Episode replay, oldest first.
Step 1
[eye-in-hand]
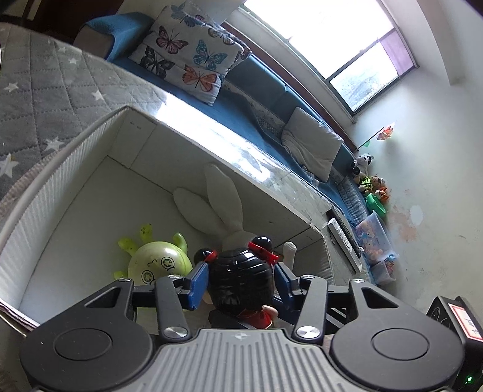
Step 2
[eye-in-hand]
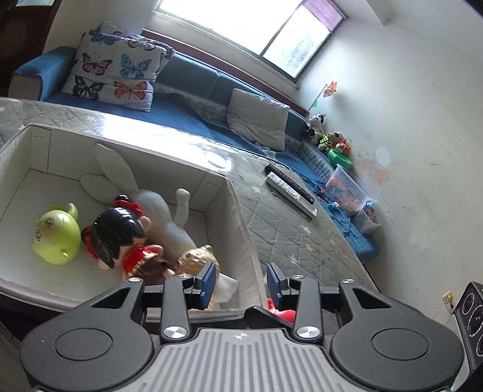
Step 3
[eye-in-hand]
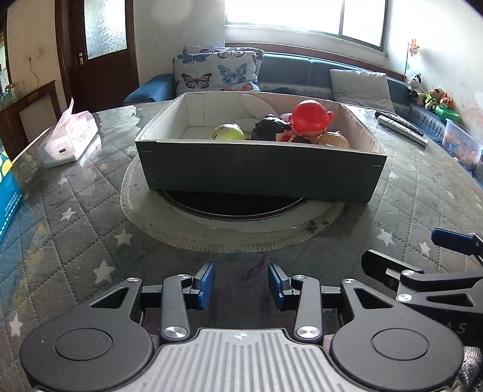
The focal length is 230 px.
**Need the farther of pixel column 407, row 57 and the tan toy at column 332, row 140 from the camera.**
pixel column 407, row 57

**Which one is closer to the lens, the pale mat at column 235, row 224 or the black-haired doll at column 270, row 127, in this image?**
pale mat

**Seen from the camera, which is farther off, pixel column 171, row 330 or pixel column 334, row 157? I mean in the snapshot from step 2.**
pixel column 334, row 157

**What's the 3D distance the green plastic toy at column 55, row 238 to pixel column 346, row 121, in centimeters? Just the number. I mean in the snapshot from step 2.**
247.5

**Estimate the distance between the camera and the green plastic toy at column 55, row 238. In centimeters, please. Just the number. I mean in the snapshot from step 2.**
13.3

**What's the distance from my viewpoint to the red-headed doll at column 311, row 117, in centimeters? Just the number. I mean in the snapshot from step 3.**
25.1

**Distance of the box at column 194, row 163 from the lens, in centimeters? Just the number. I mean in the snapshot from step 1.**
21.1

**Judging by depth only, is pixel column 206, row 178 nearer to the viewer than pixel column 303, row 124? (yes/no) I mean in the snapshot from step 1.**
Yes.

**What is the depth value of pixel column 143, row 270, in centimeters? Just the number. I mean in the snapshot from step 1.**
12.7

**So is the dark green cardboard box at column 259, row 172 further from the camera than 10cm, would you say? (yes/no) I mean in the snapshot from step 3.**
Yes.

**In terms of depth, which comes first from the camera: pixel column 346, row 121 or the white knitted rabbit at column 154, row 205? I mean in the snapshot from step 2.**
white knitted rabbit at column 154, row 205

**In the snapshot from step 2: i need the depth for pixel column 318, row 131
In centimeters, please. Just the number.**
230.9

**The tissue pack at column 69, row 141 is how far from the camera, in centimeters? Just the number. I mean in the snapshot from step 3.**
29.5

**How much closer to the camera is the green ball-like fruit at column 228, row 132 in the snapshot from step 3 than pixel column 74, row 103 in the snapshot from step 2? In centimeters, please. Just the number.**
61.4

